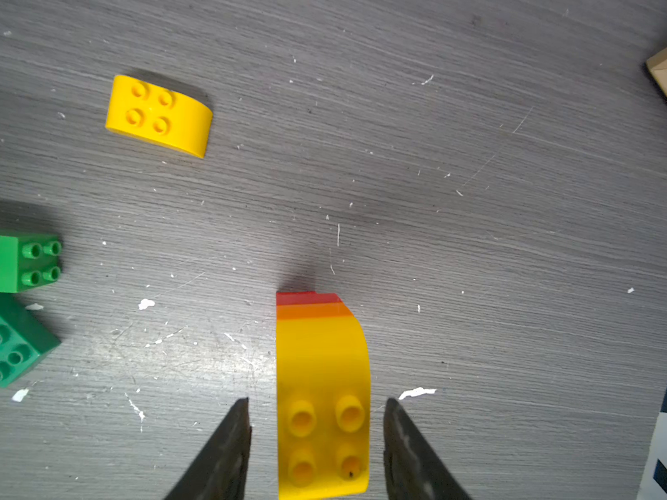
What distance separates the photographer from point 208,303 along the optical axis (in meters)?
0.21

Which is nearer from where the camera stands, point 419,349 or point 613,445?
point 419,349

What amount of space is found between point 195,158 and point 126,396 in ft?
0.57

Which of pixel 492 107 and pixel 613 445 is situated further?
pixel 613 445

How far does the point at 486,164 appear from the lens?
0.24 m

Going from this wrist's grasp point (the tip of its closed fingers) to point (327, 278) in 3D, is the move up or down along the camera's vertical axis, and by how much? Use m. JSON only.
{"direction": "up", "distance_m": 0.030}

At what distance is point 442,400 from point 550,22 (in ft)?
1.02

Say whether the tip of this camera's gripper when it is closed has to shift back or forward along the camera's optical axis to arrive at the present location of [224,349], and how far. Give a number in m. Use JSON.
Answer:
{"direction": "forward", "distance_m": 0.118}

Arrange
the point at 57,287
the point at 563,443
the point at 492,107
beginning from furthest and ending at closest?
the point at 563,443 > the point at 492,107 > the point at 57,287

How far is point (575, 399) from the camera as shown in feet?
0.90

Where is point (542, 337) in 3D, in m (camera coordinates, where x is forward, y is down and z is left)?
(0.263, 0.075, -0.191)

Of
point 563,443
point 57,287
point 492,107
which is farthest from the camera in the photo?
point 563,443

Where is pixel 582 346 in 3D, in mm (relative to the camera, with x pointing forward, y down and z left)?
(272, 85, -234)

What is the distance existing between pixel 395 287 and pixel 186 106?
7.65 inches

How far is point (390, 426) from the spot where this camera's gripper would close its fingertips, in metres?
0.02

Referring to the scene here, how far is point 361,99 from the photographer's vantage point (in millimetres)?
216

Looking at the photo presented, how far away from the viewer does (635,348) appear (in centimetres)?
28.3

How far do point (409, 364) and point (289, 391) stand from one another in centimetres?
17.7

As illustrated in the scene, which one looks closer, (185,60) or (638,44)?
(185,60)

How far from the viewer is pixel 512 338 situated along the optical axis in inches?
10.13

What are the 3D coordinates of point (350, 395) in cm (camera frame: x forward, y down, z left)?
(9.3, 4.5, -0.6)

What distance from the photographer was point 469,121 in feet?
0.77

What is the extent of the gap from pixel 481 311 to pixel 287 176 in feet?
0.65

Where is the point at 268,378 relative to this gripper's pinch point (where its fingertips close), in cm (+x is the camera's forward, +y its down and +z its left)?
(12.6, 4.4, 4.9)

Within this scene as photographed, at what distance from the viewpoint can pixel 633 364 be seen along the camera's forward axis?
28.5cm

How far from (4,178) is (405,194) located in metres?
0.28

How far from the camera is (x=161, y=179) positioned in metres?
0.20
